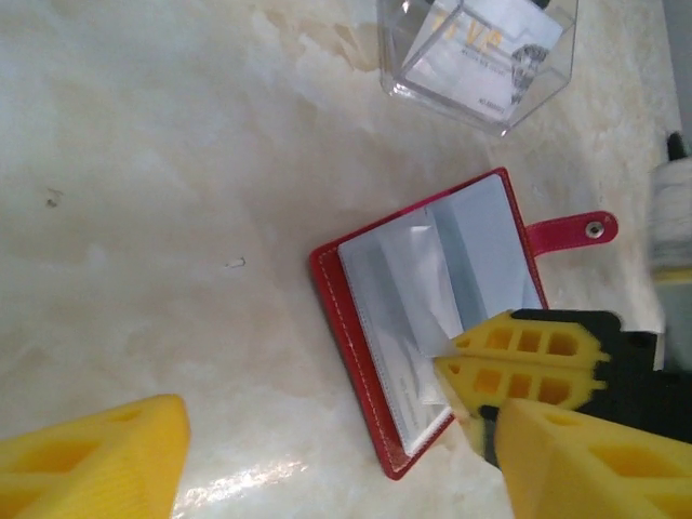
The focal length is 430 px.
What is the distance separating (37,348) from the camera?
0.111 meters

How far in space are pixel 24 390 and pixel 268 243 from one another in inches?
3.32

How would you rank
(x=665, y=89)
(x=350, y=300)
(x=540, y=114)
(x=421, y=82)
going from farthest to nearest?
(x=665, y=89) > (x=540, y=114) > (x=421, y=82) > (x=350, y=300)

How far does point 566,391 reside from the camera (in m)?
0.138

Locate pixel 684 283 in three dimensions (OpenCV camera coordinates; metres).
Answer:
(0.071, 0.004, 0.087)

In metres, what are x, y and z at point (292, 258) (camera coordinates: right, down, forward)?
(-0.018, -0.002, 0.164)

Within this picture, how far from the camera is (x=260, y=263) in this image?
0.155 metres

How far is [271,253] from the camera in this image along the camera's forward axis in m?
0.158

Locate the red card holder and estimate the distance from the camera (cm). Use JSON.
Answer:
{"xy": [355, 325], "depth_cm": 17.4}

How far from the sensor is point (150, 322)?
5.09 inches

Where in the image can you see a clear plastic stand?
[476, 54]

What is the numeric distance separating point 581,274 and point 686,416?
0.747 feet

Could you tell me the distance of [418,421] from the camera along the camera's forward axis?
7.59 inches

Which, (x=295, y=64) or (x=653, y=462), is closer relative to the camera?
(x=653, y=462)

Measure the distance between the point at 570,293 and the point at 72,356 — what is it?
12.17 inches

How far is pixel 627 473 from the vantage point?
0.073 meters

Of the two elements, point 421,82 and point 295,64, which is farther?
point 421,82

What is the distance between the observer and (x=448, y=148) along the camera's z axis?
23.5 cm

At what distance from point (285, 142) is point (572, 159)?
27.1 cm
